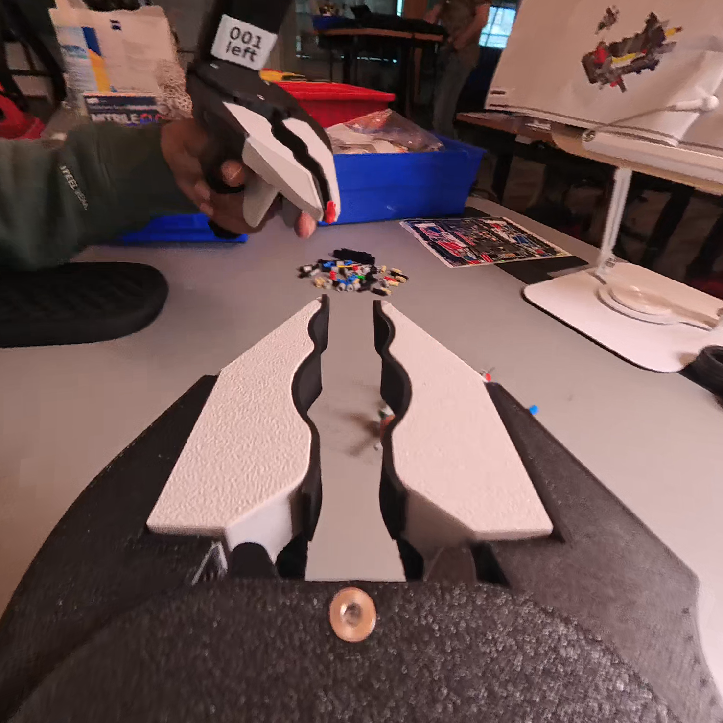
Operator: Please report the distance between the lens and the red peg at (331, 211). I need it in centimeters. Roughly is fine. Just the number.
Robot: 22
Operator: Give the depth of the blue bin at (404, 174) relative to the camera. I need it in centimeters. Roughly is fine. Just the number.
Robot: 57
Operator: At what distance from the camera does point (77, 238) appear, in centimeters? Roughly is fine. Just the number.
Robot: 36
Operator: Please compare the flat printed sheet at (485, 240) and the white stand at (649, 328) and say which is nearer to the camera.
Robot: white stand
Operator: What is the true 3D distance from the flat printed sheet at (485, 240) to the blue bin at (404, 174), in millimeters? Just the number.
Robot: 156
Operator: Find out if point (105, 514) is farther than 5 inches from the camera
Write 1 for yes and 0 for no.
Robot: 0
